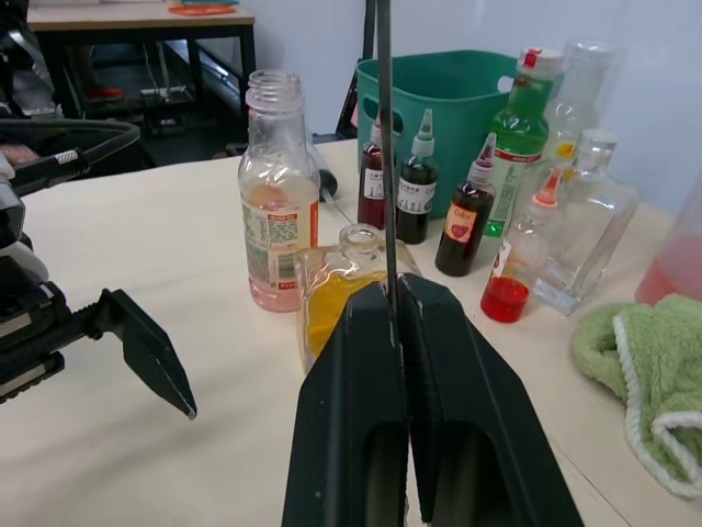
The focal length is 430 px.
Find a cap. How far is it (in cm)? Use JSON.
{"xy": [540, 63], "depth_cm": 39.3}
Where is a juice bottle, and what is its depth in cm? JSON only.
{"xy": [520, 126], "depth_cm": 42.3}
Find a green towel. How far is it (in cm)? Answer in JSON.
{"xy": [642, 350], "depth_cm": 29.9}
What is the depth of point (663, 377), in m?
0.29
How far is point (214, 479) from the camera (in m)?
0.26
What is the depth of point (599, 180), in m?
0.35
